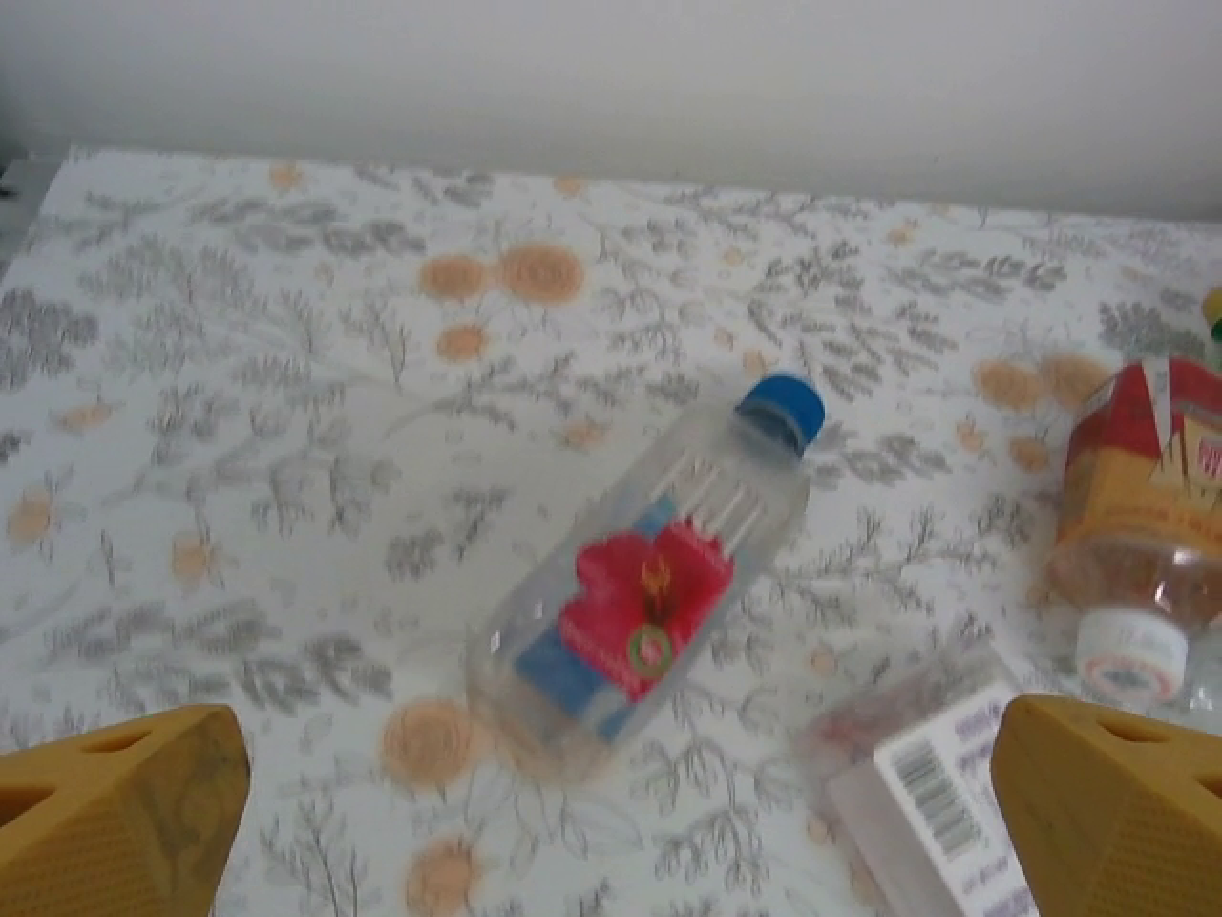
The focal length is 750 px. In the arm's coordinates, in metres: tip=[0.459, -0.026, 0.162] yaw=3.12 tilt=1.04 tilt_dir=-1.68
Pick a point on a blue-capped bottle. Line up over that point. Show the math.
Blue-capped bottle: pixel (640, 612)
Where the gripper would land: (553, 865)
Error right in the picture ≈ 0.019 m
Error up in the picture ≈ 0.055 m
Picture right, in the arm's axes = (cos(yaw), sin(yaw)) = (cos(3.12), sin(3.12)) = (-1.000, 0.022)
Picture up, in the arm's axes = (-sin(yaw), cos(yaw)) = (-0.022, -1.000)
Move = error right × picture right + error up × picture up = 0.019 × (-1.000, 0.022) + 0.055 × (-0.022, -1.000) = (-0.020, -0.055) m
Goal = tip + move = (0.459, -0.026) + (-0.020, -0.055) = (0.439, -0.081) m
Length of the move = √((-0.020)² + (-0.055)²) = 0.059 m
Lined up to begin with (within 0.02 m)? 0.059 ≥ 0.02, so no
